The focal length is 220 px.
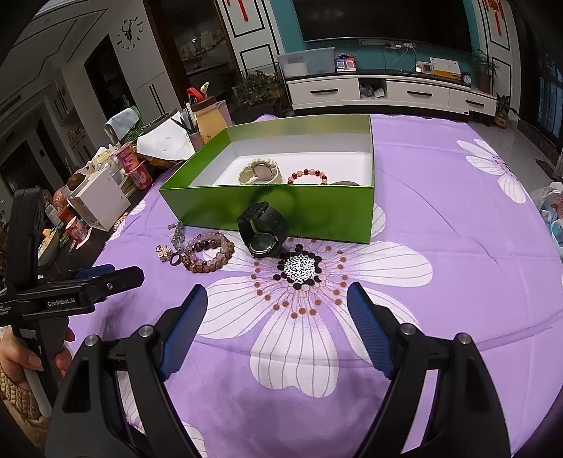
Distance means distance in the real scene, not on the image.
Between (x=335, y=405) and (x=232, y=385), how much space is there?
8.8 centimetres

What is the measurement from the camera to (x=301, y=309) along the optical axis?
0.619 feet

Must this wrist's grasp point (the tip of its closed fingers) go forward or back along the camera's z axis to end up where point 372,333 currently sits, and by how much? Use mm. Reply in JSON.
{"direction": "back", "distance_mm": 49}

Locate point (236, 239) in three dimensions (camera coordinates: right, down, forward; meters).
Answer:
(-0.053, 0.013, 0.271)

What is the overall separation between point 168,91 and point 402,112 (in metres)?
2.619

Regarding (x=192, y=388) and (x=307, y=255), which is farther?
(x=307, y=255)

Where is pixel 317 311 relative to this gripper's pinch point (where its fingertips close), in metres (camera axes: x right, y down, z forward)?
(0.034, 0.037, 0.054)

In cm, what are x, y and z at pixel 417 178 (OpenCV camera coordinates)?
(20.7, -7.5, 27.0)

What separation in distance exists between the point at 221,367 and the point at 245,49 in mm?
2378

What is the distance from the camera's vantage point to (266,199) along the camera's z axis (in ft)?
0.715

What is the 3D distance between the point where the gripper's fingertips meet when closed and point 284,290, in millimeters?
82

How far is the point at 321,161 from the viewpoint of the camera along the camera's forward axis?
1.146ft

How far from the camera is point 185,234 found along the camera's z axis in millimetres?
306

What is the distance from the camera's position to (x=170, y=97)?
6.975 feet

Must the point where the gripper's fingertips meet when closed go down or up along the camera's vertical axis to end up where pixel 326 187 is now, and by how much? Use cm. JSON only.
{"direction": "up", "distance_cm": 7.3}

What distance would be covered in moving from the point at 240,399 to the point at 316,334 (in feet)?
0.291

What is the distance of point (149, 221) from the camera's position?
14.23 inches

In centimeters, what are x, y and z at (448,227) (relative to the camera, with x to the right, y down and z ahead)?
(20.3, -0.2, 20.0)

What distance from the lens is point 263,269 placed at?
230mm

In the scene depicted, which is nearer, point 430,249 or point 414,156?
point 430,249

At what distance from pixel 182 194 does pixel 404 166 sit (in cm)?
33.5

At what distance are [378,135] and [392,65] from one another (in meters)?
1.863

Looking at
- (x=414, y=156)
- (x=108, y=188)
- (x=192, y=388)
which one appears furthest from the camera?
(x=108, y=188)

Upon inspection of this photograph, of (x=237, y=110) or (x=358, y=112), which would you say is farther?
(x=237, y=110)

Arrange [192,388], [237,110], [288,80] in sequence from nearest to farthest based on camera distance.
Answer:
[192,388] → [288,80] → [237,110]

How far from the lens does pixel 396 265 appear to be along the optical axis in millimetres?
192

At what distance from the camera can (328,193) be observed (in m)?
0.187
